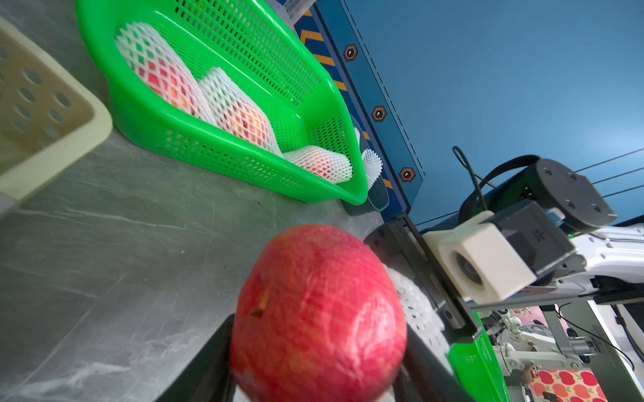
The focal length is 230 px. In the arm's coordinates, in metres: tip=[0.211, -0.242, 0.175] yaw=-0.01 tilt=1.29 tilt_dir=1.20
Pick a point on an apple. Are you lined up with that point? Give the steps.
Apple: pixel (318, 344)
Spot straight below the gripper: (157, 349)
Offset right in the picture ≈ -0.028 m (measured in the arm's xy plane; from this camera angle, the point appears right of the landing spot)
Offset up in the picture ≈ -0.010 m (measured in the arm's xy plane; from this camera angle, the point appears above the landing spot)
Picture right, in the arm's axes = (cos(yaw), sin(yaw)) = (cos(-0.01), sin(-0.01)) = (1.000, -0.010)
Picture up, in the arm's axes = (-sin(yaw), cos(yaw)) = (0.010, 1.000)
Move = offset right × picture right + offset up × picture up = -0.028 × (1.000, -0.010) + (-0.010) × (0.010, 1.000) = (-0.028, -0.010) m
New position = tip + move = (0.211, -0.242) + (-0.028, -0.010) = (0.183, -0.252) m
Distance to move = √((-0.028)² + (-0.010)²) = 0.030 m
Lined up (within 0.02 m)? 0.030 ≥ 0.02, so no
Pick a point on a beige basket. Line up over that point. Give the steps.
Beige basket: pixel (54, 119)
Spot straight below the gripper: (157, 349)
Offset right in the picture ≈ -0.120 m
Offset up in the picture ≈ 0.103 m
Picture right, in the arm's axes = (cos(yaw), sin(yaw)) = (cos(-0.01), sin(-0.01)) = (1.000, -0.010)
Picture up, in the arm's axes = (-sin(yaw), cos(yaw)) = (0.010, 1.000)
Move = offset right × picture right + offset up × picture up = -0.120 × (1.000, -0.010) + 0.103 × (0.010, 1.000) = (-0.119, 0.104) m
New position = tip + move = (0.211, -0.242) + (-0.119, 0.104) = (0.092, -0.138) m
Distance to move = √((-0.119)² + 0.104²) = 0.158 m
Lined up before the move (within 0.02 m)? 0.158 ≥ 0.02, so no
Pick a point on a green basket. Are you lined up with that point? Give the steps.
Green basket: pixel (233, 35)
Spot straight below the gripper: (157, 349)
Offset right in the picture ≈ -0.057 m (measured in the arm's xy plane; from this camera angle, the point appears right of the landing spot)
Offset up in the picture ≈ 0.371 m
Picture right, in the arm's axes = (cos(yaw), sin(yaw)) = (cos(-0.01), sin(-0.01)) = (1.000, -0.010)
Picture up, in the arm's axes = (-sin(yaw), cos(yaw)) = (0.010, 1.000)
Move = offset right × picture right + offset up × picture up = -0.057 × (1.000, -0.010) + 0.371 × (0.010, 1.000) = (-0.053, 0.372) m
New position = tip + move = (0.211, -0.242) + (-0.053, 0.372) = (0.158, 0.130) m
Distance to move = √((-0.053)² + 0.372²) = 0.376 m
Lined up (within 0.02 m)? 0.376 ≥ 0.02, so no
